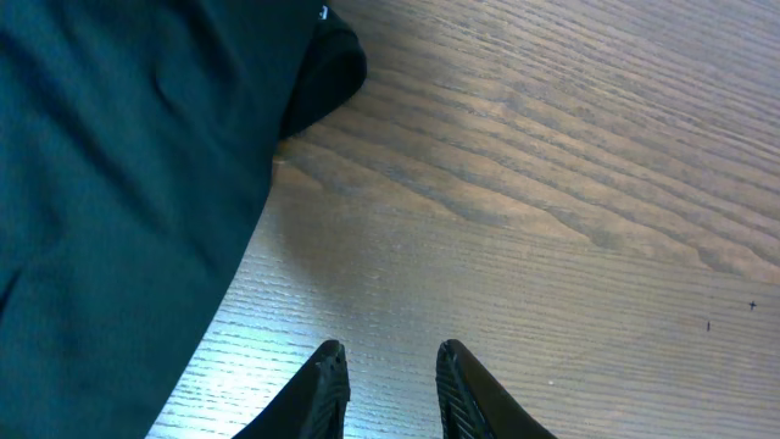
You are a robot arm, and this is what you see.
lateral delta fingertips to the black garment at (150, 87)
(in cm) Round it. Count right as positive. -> -10
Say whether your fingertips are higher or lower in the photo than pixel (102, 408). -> higher
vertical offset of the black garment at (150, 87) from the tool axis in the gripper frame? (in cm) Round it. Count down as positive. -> -5
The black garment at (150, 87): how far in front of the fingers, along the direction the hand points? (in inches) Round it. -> 4
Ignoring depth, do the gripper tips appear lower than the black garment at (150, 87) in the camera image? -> yes
